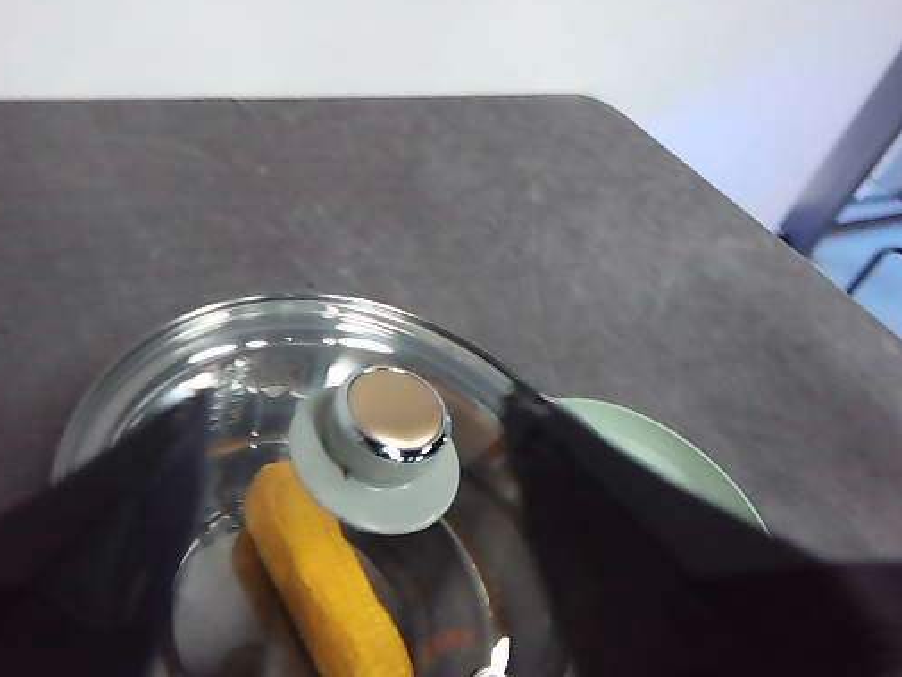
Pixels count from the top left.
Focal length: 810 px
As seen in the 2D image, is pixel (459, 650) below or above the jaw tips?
below
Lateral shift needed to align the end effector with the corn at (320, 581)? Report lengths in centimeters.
left: 1.6
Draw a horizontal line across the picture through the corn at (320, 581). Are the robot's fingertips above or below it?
above
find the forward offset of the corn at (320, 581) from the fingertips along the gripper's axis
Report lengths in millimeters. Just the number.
145
